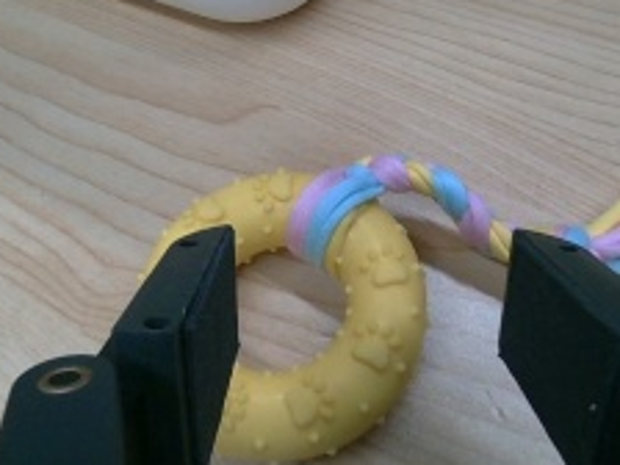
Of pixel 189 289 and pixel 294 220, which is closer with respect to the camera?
pixel 189 289

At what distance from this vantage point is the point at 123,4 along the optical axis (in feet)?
0.71

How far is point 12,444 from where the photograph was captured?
0.06m

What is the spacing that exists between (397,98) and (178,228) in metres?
0.08

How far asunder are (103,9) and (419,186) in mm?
139

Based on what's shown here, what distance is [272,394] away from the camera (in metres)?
0.12

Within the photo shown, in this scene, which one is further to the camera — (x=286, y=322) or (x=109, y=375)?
(x=286, y=322)

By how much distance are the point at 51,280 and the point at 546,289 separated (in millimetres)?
131

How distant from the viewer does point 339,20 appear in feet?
0.65

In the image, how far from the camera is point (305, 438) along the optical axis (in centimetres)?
12.2

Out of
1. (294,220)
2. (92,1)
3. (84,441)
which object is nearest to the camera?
(84,441)

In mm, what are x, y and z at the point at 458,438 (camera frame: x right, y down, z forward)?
(34, 47, 134)

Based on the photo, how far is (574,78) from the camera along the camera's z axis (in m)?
0.18

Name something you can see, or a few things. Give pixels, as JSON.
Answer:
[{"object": "ring", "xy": [292, 325]}]

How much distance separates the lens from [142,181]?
17.8 centimetres

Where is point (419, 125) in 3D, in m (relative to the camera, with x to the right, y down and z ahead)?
(0.032, -0.031, 0.175)

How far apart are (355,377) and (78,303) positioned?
82 millimetres

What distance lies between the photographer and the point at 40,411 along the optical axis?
0.06m
